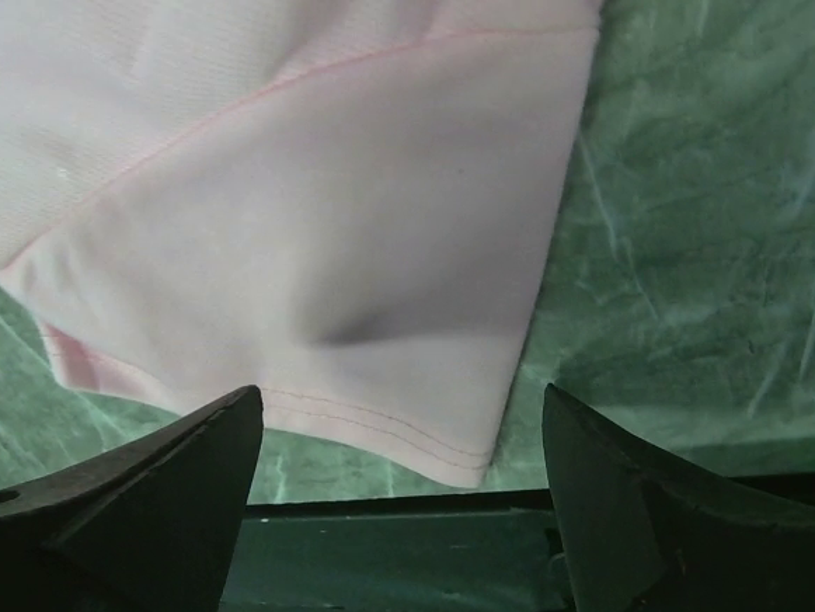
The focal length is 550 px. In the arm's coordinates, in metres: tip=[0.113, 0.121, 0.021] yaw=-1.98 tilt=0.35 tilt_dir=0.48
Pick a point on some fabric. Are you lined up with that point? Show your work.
Fabric: at (293, 197)
Where the gripper would land: (412, 374)
Error right in the picture ≈ -0.029 m
Error up in the picture ≈ 0.050 m
Picture right, in the arm's axes = (cos(yaw), sin(yaw)) = (cos(-1.98), sin(-1.98)) = (-0.398, -0.917)
Picture up, in the arm's axes = (-sin(yaw), cos(yaw)) = (0.917, -0.398)
Move = error right * picture right + error up * picture up = -0.029 * (-0.398, -0.917) + 0.050 * (0.917, -0.398) = (0.057, 0.007) m
Target = tip + move = (0.113, 0.121) + (0.057, 0.007) = (0.170, 0.128) m
Length of the move = sqrt(0.057^2 + 0.007^2) = 0.057 m
Lined up (within 0.02 m)? 0.057 >= 0.02, so no
